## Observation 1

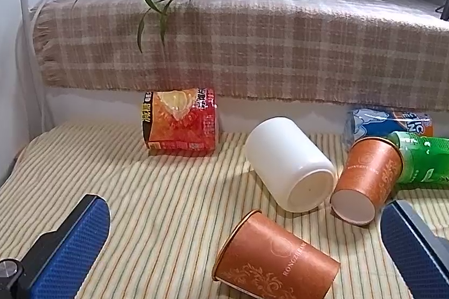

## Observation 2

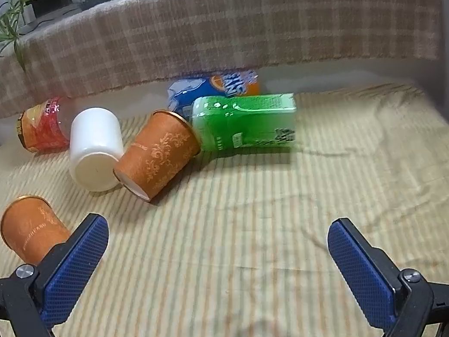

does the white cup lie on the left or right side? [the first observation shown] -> right
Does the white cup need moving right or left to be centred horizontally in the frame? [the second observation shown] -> right
